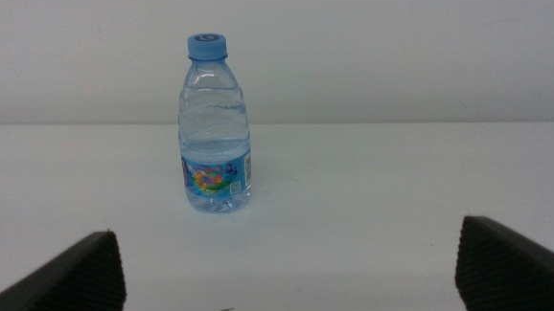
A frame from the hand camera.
Input: How distant is point (122, 24) from point (390, 281), in centimetres? Reply in plain English.
Output: My estimate is 45.9 cm.
Input: What's the camera's distance to point (390, 281), in centimetres? Reply in plain English.
Output: 35.8 cm, roughly.
Input: From the camera's point of view, which is nearer: point (463, 200) or point (122, 24)? Reply in plain English.
Output: I'd say point (463, 200).
Input: does the camera sit more than 27 cm from point (125, 82)
True or false?
Output: true
Input: What depth would a depth sensor at the camera report for point (324, 166), in centimetres? Reply in plain English.
Output: About 51.0 cm.
Input: Distance of point (221, 188) from the lens, in centimetres? Reply in plain English.
Output: Around 38.3 cm.
Input: How far from the camera would you say point (334, 160) is, in centimetres? Reply in plain English.
Output: Roughly 52.4 cm.
